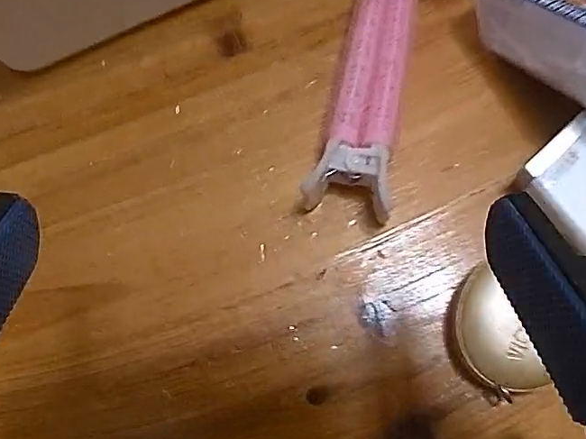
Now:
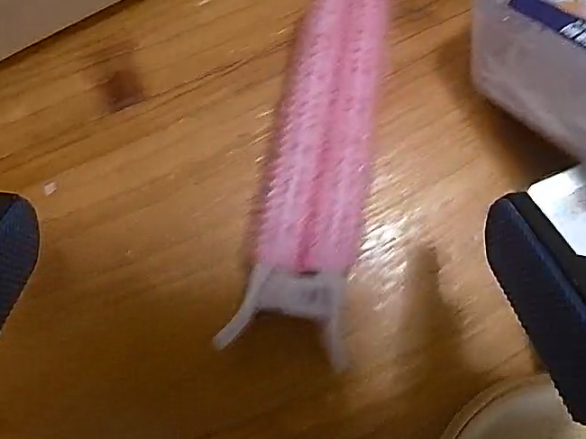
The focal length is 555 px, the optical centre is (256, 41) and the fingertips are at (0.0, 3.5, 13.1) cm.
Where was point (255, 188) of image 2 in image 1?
[327, 107]
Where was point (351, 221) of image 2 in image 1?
[392, 116]
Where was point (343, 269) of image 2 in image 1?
[388, 146]
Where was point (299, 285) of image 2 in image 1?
[358, 152]
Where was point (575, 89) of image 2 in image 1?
[543, 37]
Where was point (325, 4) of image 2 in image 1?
out of view
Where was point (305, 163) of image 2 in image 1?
[360, 77]
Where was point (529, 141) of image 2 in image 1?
[519, 78]
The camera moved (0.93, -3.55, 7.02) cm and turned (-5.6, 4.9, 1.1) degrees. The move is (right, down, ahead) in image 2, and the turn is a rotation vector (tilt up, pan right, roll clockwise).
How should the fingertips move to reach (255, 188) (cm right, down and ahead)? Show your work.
Match in image 1: (327, 107)
Lens distortion: small
With the camera's turn undone = (327, 107) rotated by (5.6, -4.9, -1.1) degrees = (280, 51)
Shift in y = 51 - 188 = -137 px
Pixels from centre = 51 - 41 = 10 px
Depth = (focal length · move down - pixels from centre · move ahead) / shift = (555 · (-3.55) - 10 · 7.02) / (-137) = (-1970.25 - 70.2) / (-137) = -2040.45 / (-137) = 14.9 cm
Right of the camera = (x - centre x) · depth / focal length = (255 - 256) · 14.9 / 555 = 0.0 cm
Down from the camera = (y - centre y) · depth / focal length = (188 - 41) · 14.9 / 555 = 3.9 cm
Offset = (right, down, depth) - fingertips = (0.0, 3.9, 14.9) - (0.0, 3.5, 13.1) = (0.0, 0.4, 1.8) cm
Between the fingers? no
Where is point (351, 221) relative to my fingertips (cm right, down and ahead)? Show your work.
Match in image 1: (392, 116)
Lens distortion: small
With the camera's turn undone = (392, 116) rotated by (5.6, -4.9, -1.1) degrees = (343, 58)
Shift in y = 58 - 221 = -163 px
Pixels from centre = 58 - 41 = 17 px
Depth = (focal length · move down - pixels from centre · move ahead) / shift = (555 · (-3.55) - 17 · 7.02) / (-163) = (-1970.25 - 119.34) / (-163) = -2089.59 / (-163) = 12.8 cm
Right of the camera ≈ 2.3 cm
Down from the camera ≈ 4.3 cm
Offset = (right, down, depth) - fingertips = (2.3, 4.3, 12.8) - (0.0, 3.5, 13.1) = (2.3, 0.8, -0.3) cm
Between the fingers? maybe
